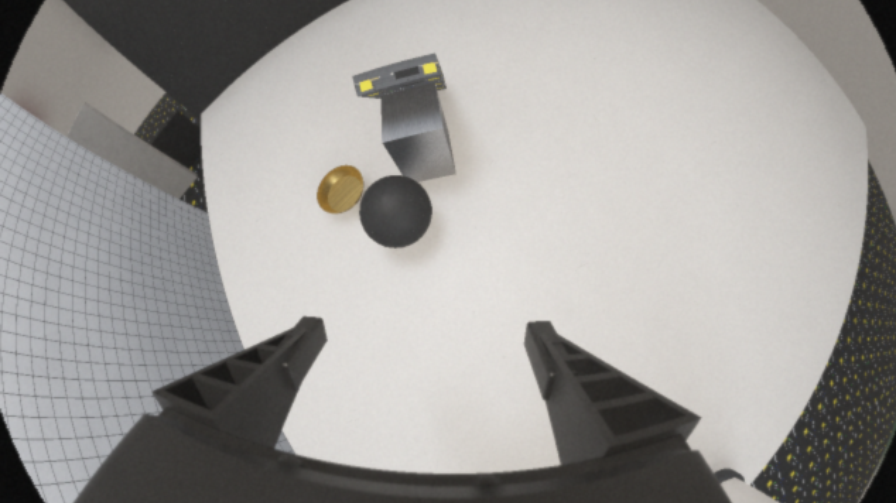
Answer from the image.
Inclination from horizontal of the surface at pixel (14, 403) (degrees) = 90
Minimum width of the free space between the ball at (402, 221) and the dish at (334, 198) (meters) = 0.024
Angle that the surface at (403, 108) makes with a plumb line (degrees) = 90
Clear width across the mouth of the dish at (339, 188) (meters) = 0.057
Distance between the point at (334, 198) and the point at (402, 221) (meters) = 0.126
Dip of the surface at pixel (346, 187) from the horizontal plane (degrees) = 0
